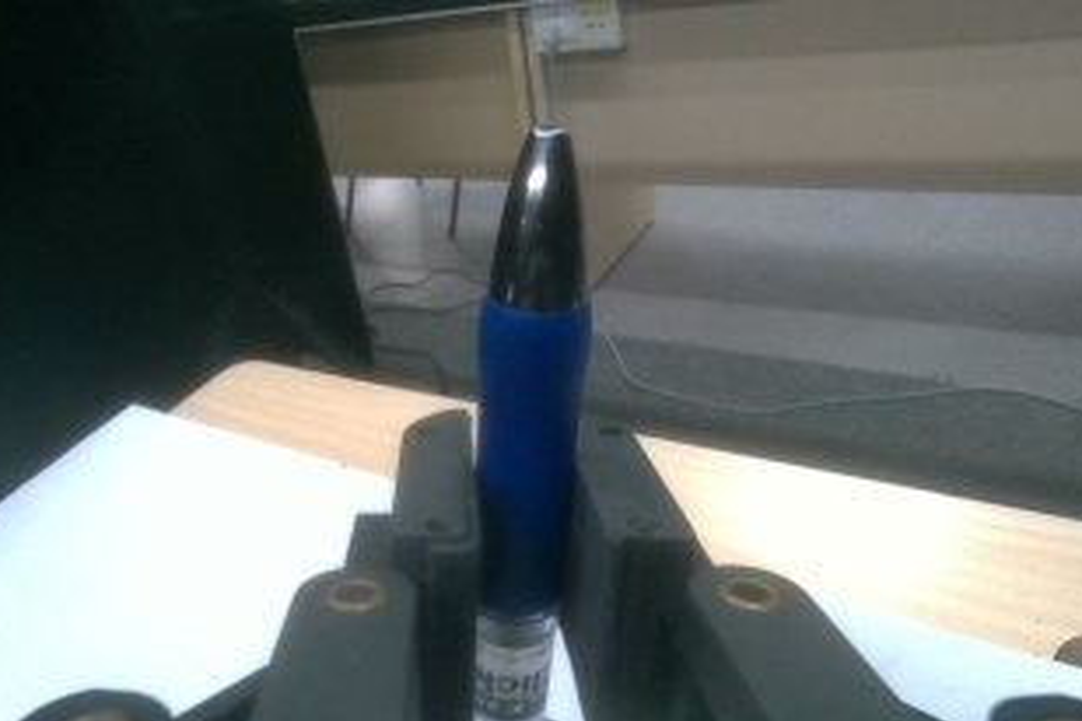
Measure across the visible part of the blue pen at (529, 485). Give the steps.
Actual size ~ 1.1 cm
Edge pixels: (477, 483), (572, 487)
Apparent size = sqrt((572 - 477)**2 + (487 - 483)**2) = 95 px
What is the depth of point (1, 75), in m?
0.975
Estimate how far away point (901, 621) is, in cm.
28.8
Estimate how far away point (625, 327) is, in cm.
177.8
